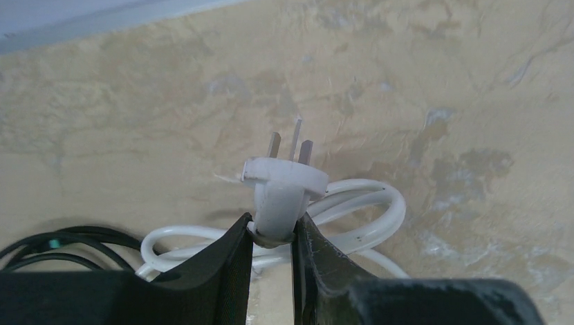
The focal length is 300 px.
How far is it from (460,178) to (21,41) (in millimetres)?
429

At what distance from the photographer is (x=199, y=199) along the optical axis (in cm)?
24.9

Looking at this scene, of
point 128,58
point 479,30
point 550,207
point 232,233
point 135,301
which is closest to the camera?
point 135,301

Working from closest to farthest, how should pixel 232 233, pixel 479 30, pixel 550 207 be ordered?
1. pixel 232 233
2. pixel 550 207
3. pixel 479 30

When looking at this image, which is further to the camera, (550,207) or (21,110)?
(21,110)

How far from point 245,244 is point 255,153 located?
143mm

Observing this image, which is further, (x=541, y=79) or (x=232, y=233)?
(x=541, y=79)

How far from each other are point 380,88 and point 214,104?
14.1 cm

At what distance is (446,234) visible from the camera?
0.217 meters

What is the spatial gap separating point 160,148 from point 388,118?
0.641 ft

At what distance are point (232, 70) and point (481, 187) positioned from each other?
0.224 metres

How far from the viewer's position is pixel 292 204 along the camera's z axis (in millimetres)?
110

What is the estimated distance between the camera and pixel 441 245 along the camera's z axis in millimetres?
217

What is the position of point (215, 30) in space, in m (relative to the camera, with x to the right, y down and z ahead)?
(-0.065, -0.120, 0.272)

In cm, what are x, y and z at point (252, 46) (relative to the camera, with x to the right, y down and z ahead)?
(-3.1, -10.2, 26.4)

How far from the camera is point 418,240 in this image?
0.220 meters

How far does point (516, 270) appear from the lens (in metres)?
0.207

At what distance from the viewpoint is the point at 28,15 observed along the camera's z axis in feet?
0.982

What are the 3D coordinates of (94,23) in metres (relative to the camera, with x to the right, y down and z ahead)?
(-0.189, -0.136, 0.294)

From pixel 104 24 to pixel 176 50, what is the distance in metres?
0.084

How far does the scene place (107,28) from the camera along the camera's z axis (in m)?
0.290

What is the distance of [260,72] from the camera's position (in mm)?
259

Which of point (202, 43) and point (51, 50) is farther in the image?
point (51, 50)
